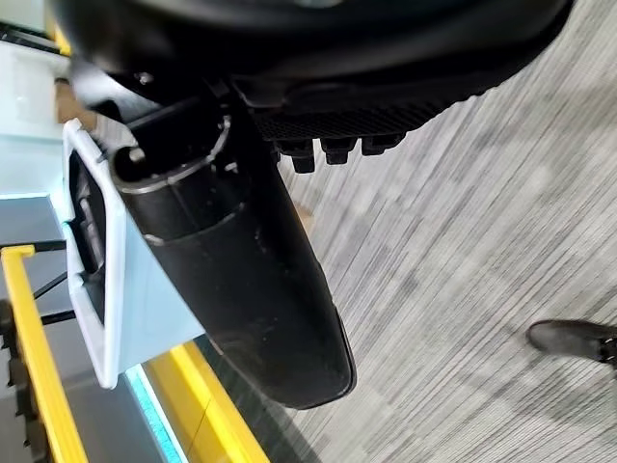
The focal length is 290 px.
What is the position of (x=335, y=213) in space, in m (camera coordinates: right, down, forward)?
(0.074, -0.070, 0.797)

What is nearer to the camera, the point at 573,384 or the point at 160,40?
the point at 160,40

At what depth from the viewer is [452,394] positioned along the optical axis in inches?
25.22

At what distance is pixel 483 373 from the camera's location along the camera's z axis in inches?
23.50

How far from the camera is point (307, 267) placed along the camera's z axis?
93 millimetres

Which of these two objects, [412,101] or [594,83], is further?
[594,83]

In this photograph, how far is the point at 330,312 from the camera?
10.3 centimetres

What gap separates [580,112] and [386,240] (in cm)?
40.1

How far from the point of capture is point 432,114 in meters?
0.067

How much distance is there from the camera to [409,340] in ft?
2.268

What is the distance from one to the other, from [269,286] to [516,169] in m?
0.604

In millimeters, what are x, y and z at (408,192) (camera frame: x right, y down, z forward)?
(226, -105, 656)

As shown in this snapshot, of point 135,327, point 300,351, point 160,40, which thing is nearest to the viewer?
point 160,40

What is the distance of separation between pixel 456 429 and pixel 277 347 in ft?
2.467

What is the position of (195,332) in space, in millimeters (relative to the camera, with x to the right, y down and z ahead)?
(-338, 280, 875)

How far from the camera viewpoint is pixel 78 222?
0.769 metres

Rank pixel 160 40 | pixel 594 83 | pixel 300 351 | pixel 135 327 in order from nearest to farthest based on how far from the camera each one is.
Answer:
1. pixel 160 40
2. pixel 300 351
3. pixel 594 83
4. pixel 135 327

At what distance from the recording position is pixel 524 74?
505 millimetres

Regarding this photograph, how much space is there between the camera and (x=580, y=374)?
498 mm

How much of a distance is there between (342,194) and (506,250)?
38.6 cm

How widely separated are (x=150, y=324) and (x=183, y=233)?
2.444 ft

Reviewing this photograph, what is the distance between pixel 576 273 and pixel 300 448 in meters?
0.941

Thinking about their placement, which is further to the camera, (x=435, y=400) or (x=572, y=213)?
(x=435, y=400)
